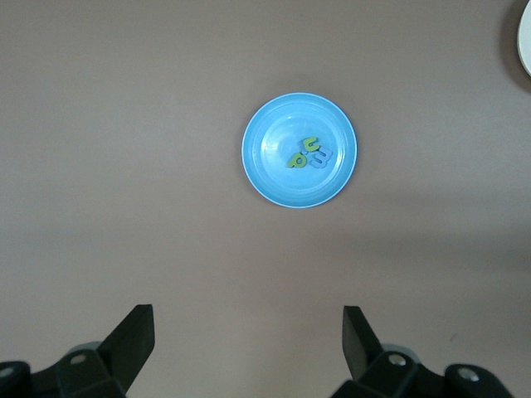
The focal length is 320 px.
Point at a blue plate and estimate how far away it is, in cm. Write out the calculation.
Position in the image: (299, 148)
Edges: (242, 150), (356, 150)
Size in pixels = 356 - 242 = 114 px
True size ≈ 19.8 cm
Depth = focal length * true size / size in pixels = 320 * 19.8 / 114 = 55.6 cm
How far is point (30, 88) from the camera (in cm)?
60.5
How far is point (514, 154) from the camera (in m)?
0.558
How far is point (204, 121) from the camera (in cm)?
59.0
